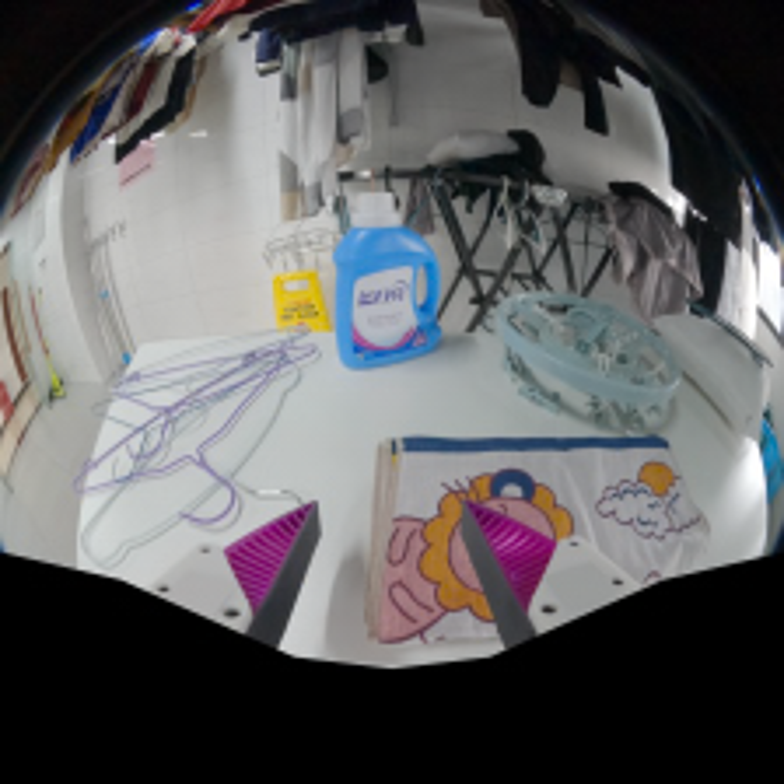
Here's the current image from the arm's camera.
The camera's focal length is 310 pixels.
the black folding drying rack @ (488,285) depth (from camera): 140 cm.
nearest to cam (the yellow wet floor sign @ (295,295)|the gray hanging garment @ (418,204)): The gray hanging garment.
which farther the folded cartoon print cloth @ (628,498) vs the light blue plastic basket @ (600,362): The light blue plastic basket.
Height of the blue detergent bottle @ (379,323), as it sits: 21 cm.
